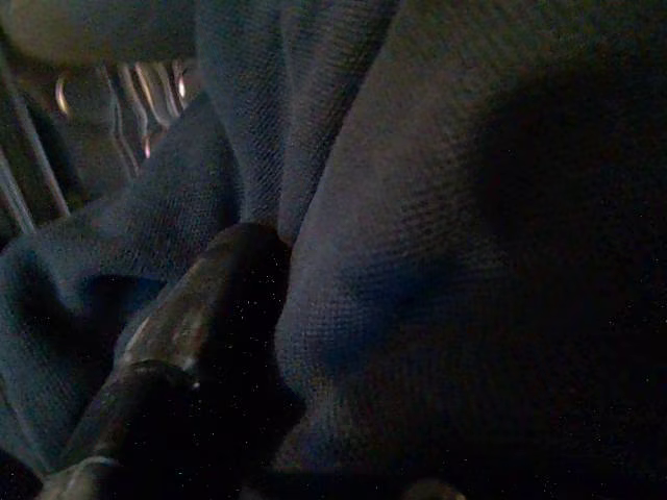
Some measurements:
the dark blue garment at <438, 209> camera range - 5.2 cm
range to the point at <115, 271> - 9.2 cm
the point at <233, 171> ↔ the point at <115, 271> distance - 3.4 cm
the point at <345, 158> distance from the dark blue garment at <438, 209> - 1.7 cm
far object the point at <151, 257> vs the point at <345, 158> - the point at <151, 257>
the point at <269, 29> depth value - 7.7 cm
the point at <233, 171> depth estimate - 9.5 cm
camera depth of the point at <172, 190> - 9.6 cm
